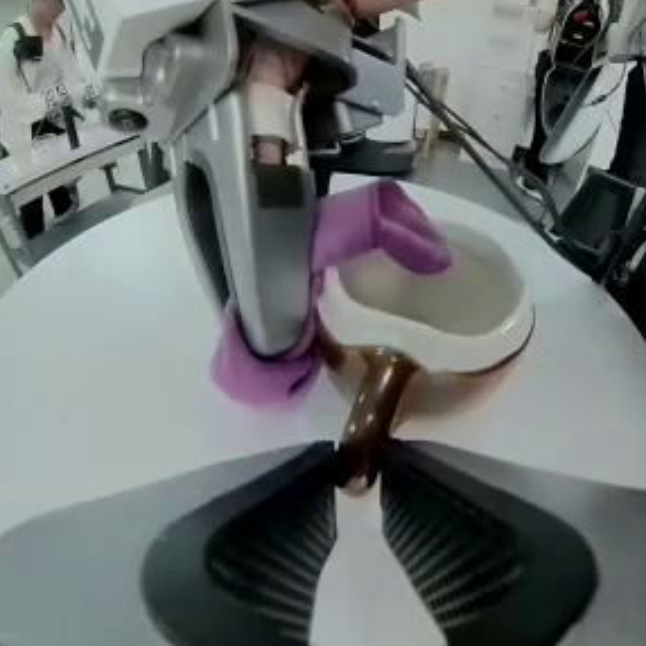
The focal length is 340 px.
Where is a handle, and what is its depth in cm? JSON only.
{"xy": [387, 371], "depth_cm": 11.1}
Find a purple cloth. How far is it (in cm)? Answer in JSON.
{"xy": [367, 217], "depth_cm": 12.6}
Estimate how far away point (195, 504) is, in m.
0.063
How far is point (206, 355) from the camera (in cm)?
19.3
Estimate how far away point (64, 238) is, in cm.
119.5
